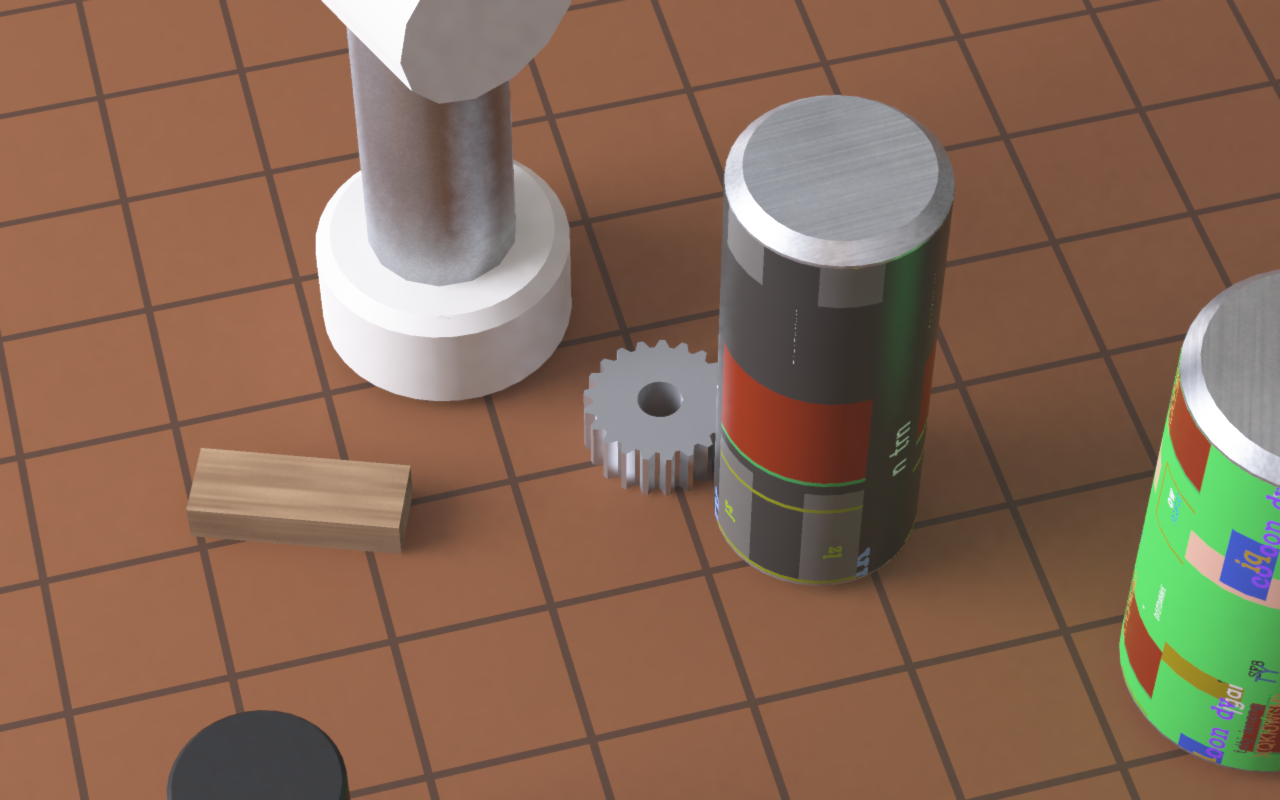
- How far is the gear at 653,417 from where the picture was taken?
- 836mm.
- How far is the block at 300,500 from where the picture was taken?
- 824mm.
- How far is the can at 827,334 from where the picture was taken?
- 737mm.
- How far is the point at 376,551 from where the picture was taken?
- 828mm.
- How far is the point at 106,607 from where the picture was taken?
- 818mm.
